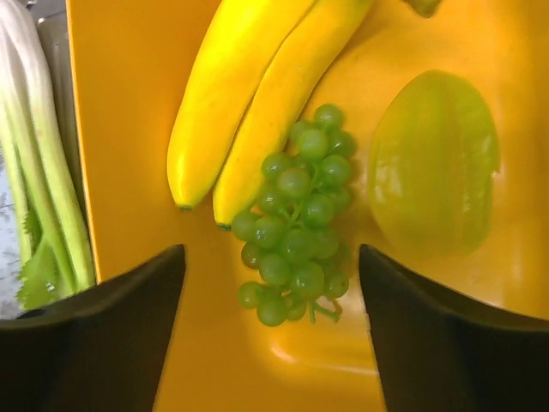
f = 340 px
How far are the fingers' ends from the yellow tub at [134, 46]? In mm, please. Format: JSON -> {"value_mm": 129}
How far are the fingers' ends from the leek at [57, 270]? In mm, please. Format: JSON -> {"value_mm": 277}
